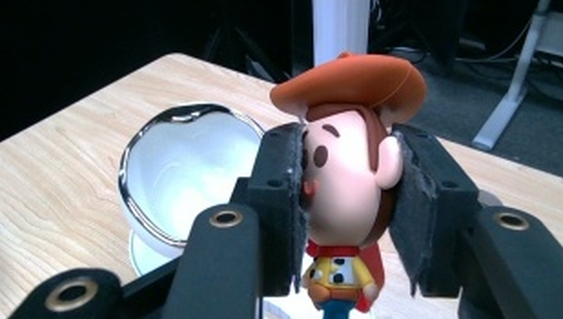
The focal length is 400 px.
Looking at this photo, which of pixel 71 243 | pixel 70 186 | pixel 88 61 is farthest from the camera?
pixel 88 61

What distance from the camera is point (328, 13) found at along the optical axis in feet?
0.435

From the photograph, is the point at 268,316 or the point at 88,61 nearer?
the point at 268,316

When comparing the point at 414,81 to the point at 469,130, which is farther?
the point at 469,130

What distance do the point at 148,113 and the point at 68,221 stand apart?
0.190m

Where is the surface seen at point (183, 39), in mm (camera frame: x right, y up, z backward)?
(-339, 420, -1391)

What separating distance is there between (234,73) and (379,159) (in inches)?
22.12

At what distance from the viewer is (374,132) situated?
0.302 ft

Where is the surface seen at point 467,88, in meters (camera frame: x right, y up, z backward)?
(0.808, 0.309, -1.649)

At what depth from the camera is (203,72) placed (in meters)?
0.640

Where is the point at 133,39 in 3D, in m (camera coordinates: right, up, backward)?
(-0.448, 0.369, -1.232)

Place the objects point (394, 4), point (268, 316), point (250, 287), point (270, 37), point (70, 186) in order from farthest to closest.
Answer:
point (394, 4), point (270, 37), point (70, 186), point (268, 316), point (250, 287)

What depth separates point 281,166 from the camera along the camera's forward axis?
82mm

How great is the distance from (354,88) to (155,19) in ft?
4.321

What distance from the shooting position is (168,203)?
363mm

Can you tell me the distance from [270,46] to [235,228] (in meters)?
1.678

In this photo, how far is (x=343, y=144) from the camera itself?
0.300 feet

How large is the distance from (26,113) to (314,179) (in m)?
1.186

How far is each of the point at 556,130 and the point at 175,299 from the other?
5.574 ft

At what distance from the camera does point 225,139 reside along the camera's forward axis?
363 mm

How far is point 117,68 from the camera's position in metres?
1.226

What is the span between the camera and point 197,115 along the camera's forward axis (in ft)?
1.061

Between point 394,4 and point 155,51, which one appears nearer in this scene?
point 155,51
